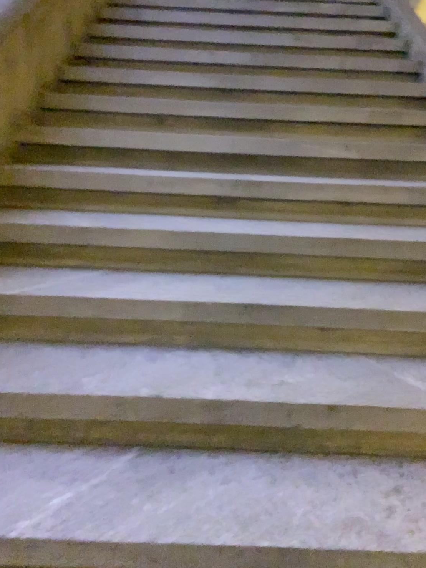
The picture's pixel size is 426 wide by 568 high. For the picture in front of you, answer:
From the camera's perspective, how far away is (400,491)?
54.9 inches

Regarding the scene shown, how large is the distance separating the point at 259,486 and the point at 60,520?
17.0 inches

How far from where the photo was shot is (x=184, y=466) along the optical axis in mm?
1478

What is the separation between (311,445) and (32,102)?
2.07 metres

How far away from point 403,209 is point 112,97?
1.55 meters

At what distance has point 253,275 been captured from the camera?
2.02m

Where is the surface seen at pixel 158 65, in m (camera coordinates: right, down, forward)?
(-0.31, -1.24, 3.47)

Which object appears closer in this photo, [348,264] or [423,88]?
[348,264]

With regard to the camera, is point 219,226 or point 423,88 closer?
point 219,226

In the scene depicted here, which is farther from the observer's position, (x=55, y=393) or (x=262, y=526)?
(x=55, y=393)

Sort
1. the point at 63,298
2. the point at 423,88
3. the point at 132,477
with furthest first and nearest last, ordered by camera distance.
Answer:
the point at 423,88 → the point at 63,298 → the point at 132,477

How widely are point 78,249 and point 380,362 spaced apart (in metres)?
1.08

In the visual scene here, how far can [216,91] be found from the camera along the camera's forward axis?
126 inches

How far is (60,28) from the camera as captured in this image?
3194 millimetres

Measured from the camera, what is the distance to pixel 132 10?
4216mm

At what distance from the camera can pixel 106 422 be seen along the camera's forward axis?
1556 millimetres

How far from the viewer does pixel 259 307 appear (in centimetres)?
178

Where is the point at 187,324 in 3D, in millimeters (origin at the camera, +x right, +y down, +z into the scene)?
(-73, 117, 1794)

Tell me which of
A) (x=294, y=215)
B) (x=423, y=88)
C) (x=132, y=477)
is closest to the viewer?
(x=132, y=477)

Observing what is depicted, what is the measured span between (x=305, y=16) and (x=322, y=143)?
1.86 m

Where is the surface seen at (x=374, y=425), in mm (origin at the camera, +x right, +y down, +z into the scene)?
(404, 353, 1543)

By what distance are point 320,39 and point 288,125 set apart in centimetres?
124

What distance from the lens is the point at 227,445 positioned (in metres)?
1.56
